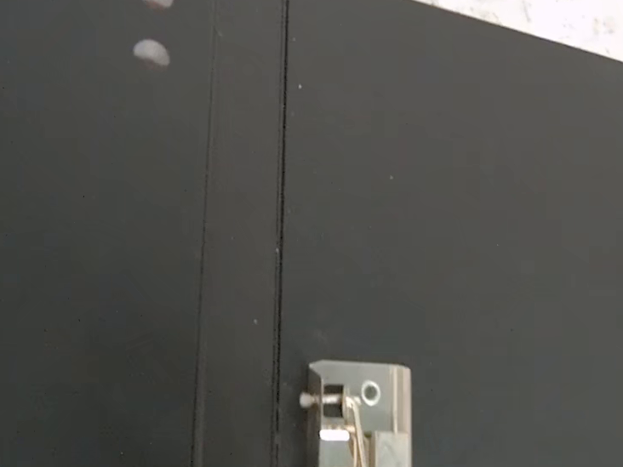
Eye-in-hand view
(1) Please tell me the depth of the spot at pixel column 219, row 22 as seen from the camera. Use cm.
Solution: 15.2 cm from the camera.
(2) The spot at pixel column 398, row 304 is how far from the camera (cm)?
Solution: That's 15.0 cm.
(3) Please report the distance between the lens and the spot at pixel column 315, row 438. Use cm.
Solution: 12.9 cm from the camera.
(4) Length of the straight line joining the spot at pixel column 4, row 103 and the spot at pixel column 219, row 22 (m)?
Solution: Estimated: 0.053 m.
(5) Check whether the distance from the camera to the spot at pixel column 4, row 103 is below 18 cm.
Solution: Yes
